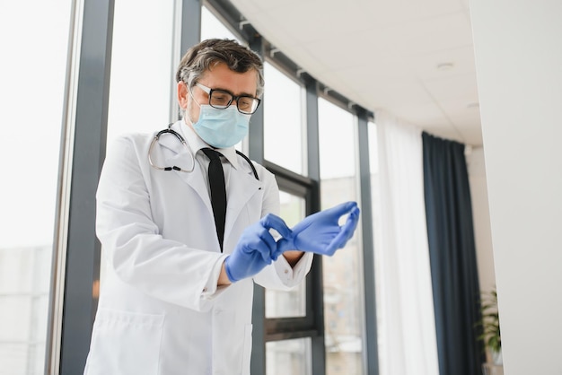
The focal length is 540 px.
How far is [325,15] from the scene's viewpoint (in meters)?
2.93

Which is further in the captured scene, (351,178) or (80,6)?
(351,178)

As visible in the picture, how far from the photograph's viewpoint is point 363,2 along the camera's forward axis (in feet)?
9.20

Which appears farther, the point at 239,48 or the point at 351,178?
the point at 351,178

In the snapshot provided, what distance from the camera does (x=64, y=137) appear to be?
73.4 inches

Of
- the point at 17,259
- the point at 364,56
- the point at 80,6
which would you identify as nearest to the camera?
the point at 17,259

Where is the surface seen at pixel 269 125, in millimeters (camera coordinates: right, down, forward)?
(-72, -398, 3414)

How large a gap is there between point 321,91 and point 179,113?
71.0 inches

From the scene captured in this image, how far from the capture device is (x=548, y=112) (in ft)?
5.30

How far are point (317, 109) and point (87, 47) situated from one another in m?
2.18

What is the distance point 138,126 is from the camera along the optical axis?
7.33 feet

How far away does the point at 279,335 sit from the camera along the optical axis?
10.4ft

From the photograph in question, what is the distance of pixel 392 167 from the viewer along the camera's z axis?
176 inches

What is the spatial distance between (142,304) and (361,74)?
9.53 ft

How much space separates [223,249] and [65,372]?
88 centimetres

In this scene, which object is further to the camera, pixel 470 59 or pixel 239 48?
pixel 470 59

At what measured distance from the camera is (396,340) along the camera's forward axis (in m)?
4.09

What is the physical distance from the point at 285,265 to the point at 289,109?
105 inches

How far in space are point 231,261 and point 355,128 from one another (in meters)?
3.70

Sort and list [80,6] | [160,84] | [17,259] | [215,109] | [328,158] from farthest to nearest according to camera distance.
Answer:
[328,158] > [160,84] > [80,6] > [17,259] > [215,109]

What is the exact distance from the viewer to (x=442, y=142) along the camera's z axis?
5199 mm

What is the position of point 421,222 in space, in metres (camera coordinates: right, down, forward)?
(1.21, 0.31, 4.61)

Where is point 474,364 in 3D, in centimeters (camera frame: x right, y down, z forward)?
(175, 161, 485)
